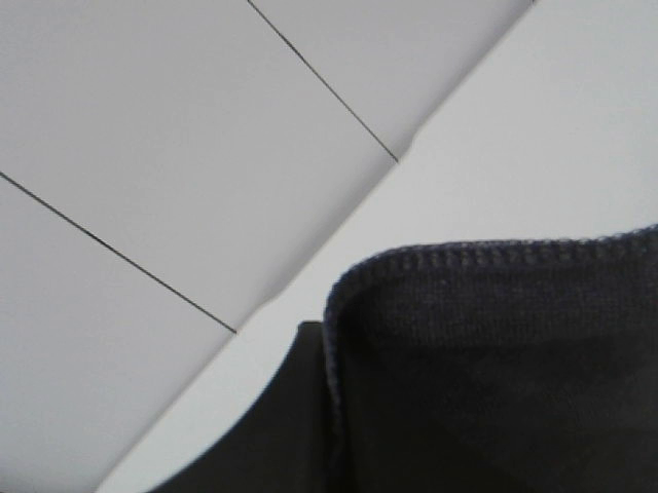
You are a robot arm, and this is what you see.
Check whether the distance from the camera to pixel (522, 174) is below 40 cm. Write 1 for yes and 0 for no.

0

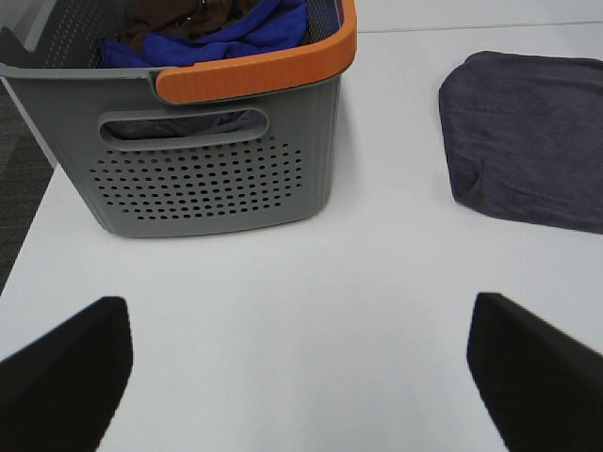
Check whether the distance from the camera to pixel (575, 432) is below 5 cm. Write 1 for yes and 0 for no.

0

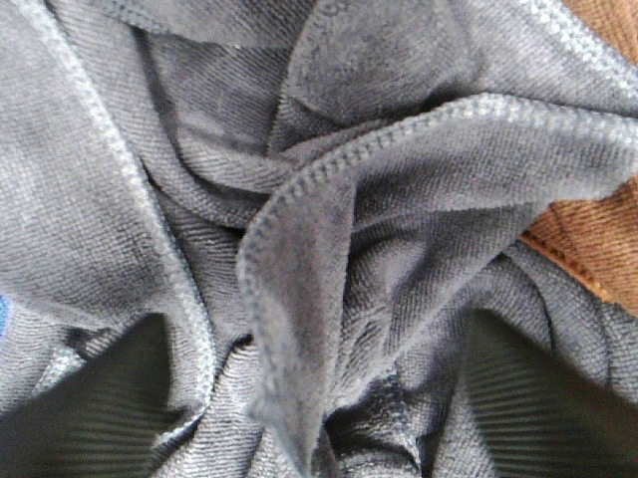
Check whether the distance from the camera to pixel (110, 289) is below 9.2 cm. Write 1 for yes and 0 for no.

0

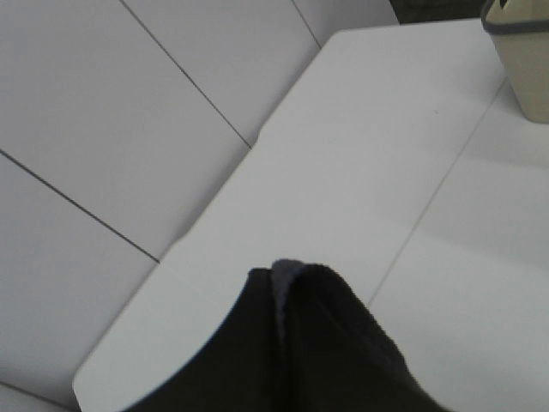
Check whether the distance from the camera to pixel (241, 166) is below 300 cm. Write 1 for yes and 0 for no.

1

